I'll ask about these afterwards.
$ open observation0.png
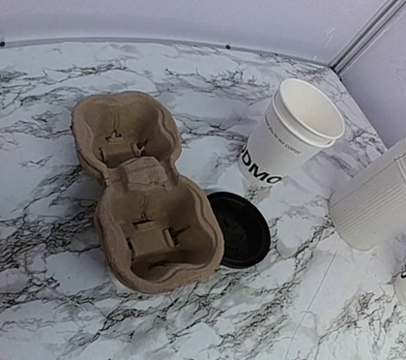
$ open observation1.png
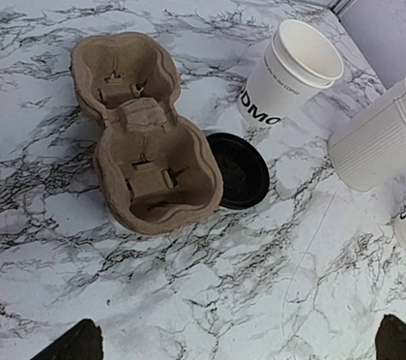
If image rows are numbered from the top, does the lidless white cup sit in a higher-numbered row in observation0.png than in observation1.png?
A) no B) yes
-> B
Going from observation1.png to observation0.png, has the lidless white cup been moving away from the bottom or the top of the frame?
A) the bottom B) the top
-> B
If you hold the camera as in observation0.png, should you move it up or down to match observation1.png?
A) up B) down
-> B
